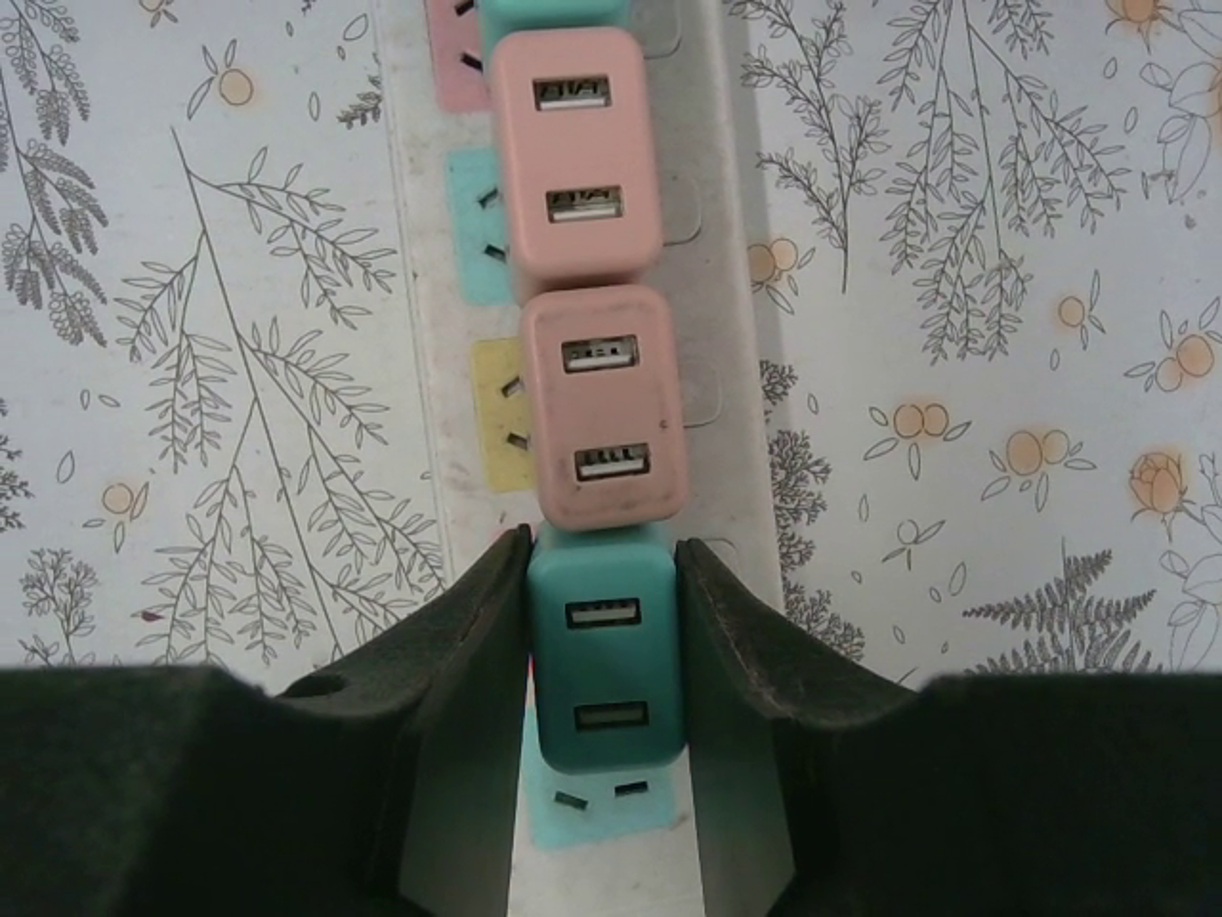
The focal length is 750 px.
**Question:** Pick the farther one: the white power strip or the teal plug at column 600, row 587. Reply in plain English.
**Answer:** From the camera's viewpoint, the farther of the white power strip and the teal plug at column 600, row 587 is the white power strip.

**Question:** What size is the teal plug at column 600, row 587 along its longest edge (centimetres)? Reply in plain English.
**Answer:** The span of the teal plug at column 600, row 587 along its longest direction is 4.0 cm.

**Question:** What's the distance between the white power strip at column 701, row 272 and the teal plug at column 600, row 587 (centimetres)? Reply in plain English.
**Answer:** The segment joining the white power strip at column 701, row 272 and the teal plug at column 600, row 587 has a length of 8.3 cm.

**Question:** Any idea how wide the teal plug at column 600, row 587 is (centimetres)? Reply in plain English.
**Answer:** The true width of the teal plug at column 600, row 587 is 2.4 cm.

